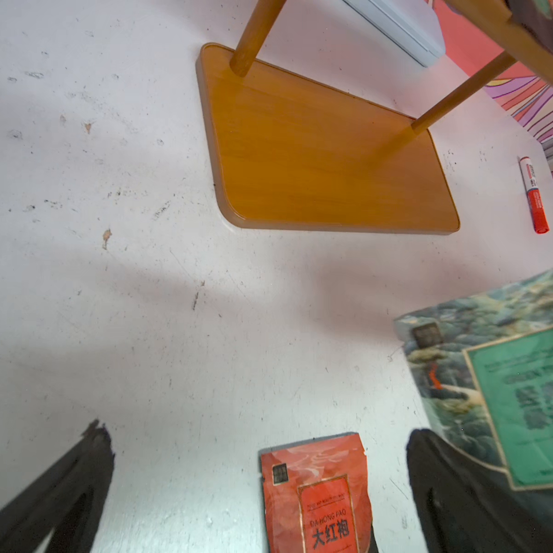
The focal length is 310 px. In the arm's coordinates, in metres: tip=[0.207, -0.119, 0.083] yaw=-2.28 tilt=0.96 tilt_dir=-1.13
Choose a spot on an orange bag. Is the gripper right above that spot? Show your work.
Orange bag: at (317, 502)
Where the gripper would land: (184, 430)
Gap right in the picture: about 0.080 m
Gap up in the picture: about -0.038 m
Picture right, in the arm's axes = (cos(yaw), sin(yaw)) = (cos(-2.28), sin(-2.28)) = (-0.651, -0.759)
Picture up, in the arm's axes = (-sin(yaw), cos(yaw)) = (0.759, -0.651)
Move = gap right * picture right + gap up * picture up = 0.080 * (-0.651, -0.759) + (-0.038) * (0.759, -0.651) = (-0.081, -0.036) m
New position = tip + move = (0.207, -0.119) + (-0.081, -0.036) = (0.126, -0.155) m
Length of the move = sqrt((-0.081)^2 + (-0.036)^2) = 0.089 m
Lined up (within 0.02 m)? 0.089 >= 0.02, so no
